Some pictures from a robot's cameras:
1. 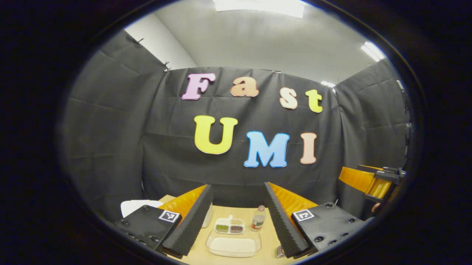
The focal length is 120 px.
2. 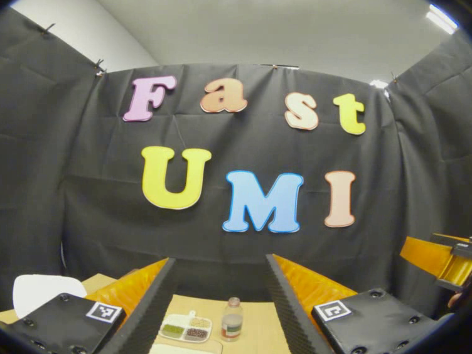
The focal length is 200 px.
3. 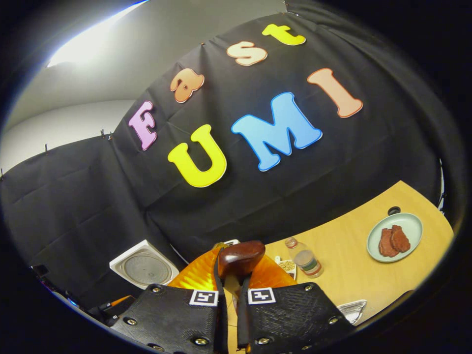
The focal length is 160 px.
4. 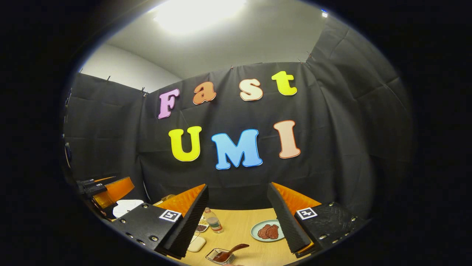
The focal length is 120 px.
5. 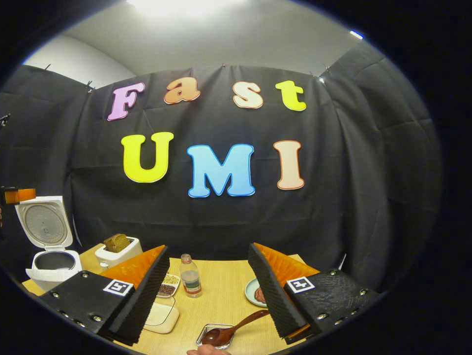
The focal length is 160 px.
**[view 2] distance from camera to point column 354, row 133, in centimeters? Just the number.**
94.5

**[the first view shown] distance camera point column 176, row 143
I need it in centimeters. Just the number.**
91.2

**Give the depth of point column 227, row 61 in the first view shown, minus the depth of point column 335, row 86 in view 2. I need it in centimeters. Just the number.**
119.9

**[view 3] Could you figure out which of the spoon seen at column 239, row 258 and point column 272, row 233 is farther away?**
point column 272, row 233

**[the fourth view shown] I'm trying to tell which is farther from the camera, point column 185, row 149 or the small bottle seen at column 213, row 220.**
point column 185, row 149

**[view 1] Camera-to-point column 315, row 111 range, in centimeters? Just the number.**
94.4

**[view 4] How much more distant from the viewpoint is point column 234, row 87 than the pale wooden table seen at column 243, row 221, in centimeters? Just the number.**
43.6

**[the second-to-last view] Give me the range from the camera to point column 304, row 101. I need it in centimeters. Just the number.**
81.4

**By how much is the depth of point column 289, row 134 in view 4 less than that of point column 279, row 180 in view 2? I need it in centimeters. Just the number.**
15.1

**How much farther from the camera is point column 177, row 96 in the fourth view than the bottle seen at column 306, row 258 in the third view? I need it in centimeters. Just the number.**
68.9

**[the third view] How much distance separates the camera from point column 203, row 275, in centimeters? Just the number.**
8.6

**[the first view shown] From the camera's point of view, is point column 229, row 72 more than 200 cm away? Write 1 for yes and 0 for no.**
0

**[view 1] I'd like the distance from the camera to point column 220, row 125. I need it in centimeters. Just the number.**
96.2

